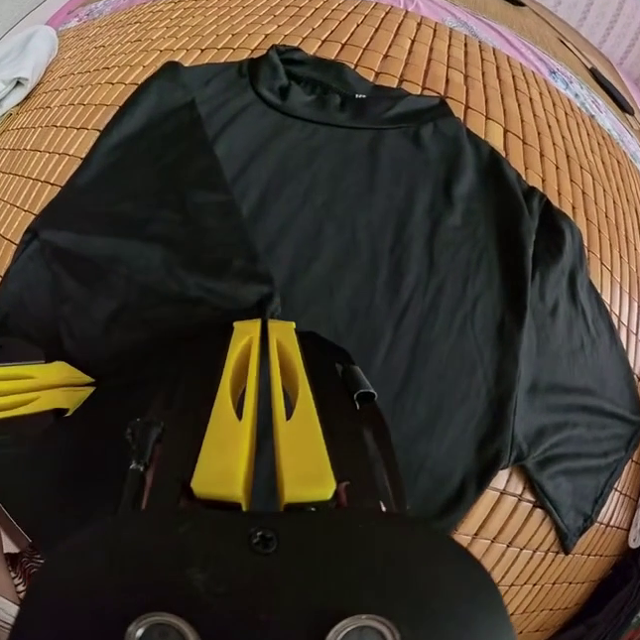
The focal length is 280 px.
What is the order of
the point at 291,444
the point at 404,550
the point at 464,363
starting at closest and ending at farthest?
1. the point at 404,550
2. the point at 291,444
3. the point at 464,363

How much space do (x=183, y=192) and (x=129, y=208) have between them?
1.69 inches

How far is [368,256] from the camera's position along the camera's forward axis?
16.7 centimetres

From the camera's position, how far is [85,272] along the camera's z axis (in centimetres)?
14.7

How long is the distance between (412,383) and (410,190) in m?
0.124

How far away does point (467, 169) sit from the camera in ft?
0.577

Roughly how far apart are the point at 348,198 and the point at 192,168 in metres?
0.115

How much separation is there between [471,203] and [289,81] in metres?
0.171

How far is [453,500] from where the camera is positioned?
0.142 meters

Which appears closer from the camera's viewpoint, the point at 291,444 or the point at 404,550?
the point at 404,550

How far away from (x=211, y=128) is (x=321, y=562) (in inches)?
9.93

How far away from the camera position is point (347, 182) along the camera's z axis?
0.175 m

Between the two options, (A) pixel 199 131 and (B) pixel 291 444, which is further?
(A) pixel 199 131

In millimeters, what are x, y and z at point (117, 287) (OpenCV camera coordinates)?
(-131, -22, 149)

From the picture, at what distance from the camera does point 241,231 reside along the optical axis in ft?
0.545

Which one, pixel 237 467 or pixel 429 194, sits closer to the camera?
pixel 237 467

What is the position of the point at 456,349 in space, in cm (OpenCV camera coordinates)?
(8.3, 1.7, 15.9)

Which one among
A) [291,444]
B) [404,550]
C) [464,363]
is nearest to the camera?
[404,550]

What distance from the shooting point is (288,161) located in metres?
0.176

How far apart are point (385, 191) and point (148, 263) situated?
0.539 feet

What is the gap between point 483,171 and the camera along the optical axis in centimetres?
17.5

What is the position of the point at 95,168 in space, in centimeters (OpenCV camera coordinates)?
(-18.2, -13.2, 16.2)

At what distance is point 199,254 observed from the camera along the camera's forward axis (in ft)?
0.527
